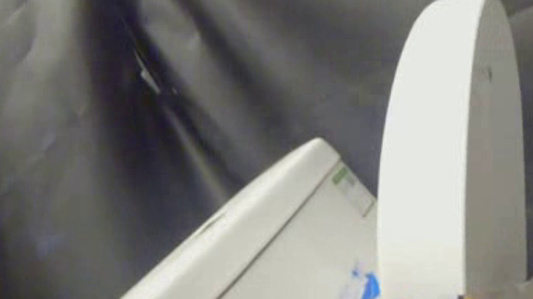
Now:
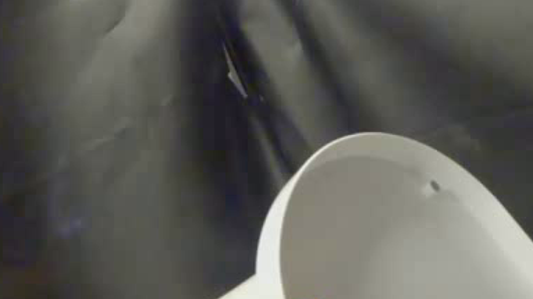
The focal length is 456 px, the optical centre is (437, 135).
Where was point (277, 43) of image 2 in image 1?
[178, 37]
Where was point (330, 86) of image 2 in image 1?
[232, 69]
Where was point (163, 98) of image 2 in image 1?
[88, 106]
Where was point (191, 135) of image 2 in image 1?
[119, 136]
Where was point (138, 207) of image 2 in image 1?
[88, 210]
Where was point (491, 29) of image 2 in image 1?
out of view
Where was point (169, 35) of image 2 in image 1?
[82, 48]
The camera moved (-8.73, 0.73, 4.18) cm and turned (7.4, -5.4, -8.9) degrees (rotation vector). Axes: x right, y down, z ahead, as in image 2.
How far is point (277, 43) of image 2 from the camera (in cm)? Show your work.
Match in image 1: (178, 37)
Lens distortion: too large to triangulate
Estimated depth ≈ 71.3 cm
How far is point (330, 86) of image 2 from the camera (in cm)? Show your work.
Match in image 1: (232, 69)
Lens distortion: too large to triangulate
Estimated depth ≈ 74.4 cm
